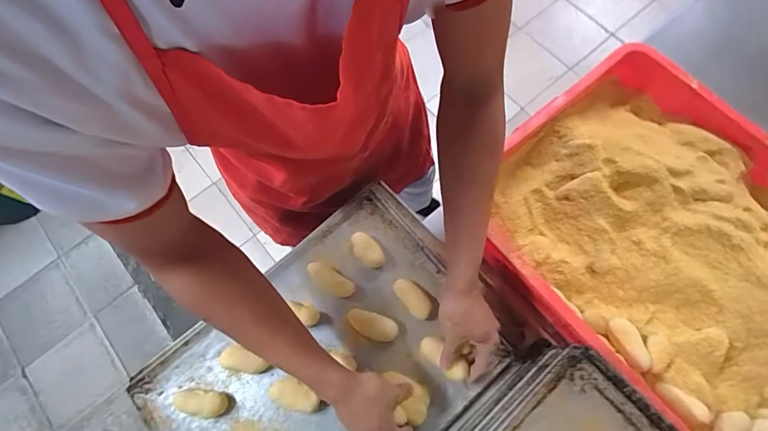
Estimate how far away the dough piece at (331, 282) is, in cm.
58.8
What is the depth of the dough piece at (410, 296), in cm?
57.2
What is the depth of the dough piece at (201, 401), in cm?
53.6
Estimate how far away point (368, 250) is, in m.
0.59
